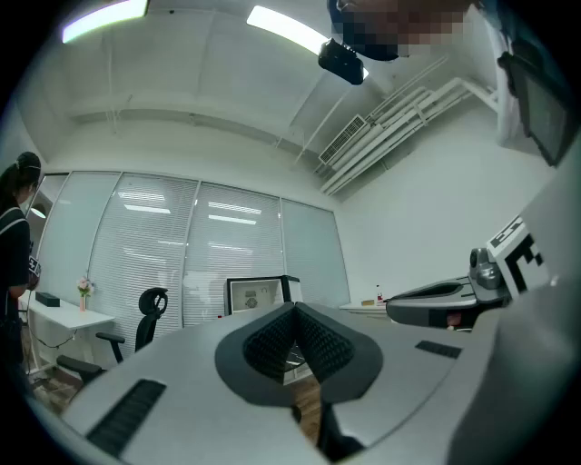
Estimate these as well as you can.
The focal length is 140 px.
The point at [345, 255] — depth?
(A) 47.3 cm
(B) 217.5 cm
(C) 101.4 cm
(B)
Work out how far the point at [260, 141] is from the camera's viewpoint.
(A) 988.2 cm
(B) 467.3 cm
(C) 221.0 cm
(C)
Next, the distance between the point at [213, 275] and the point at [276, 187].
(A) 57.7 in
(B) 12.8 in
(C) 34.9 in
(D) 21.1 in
(A)
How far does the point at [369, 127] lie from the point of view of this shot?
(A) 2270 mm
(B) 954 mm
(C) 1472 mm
(C)
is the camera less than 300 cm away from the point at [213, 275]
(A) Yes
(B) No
(A)
